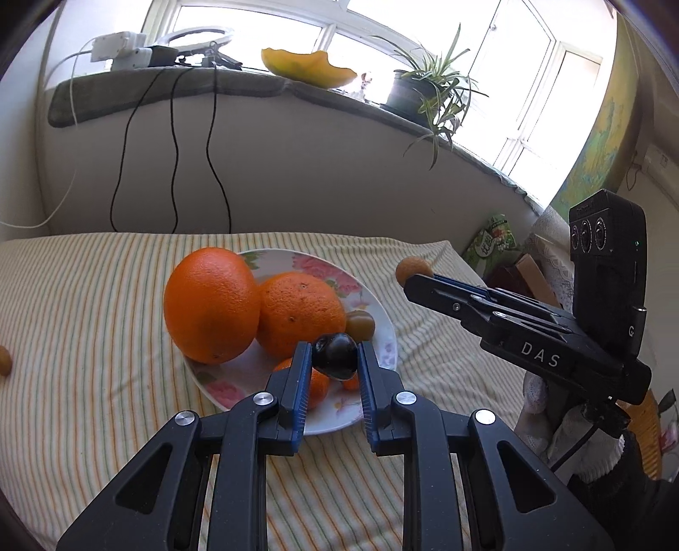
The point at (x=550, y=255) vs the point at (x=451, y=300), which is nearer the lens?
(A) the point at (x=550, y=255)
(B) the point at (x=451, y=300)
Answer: B
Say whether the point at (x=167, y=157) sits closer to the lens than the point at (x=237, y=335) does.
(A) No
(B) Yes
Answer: A
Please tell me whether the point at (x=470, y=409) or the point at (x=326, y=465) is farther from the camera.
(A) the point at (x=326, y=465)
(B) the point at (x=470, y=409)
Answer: B
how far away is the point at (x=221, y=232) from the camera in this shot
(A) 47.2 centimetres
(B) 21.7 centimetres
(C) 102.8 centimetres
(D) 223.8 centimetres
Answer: A
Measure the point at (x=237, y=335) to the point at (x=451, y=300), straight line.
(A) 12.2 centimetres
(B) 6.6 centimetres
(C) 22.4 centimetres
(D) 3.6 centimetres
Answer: A
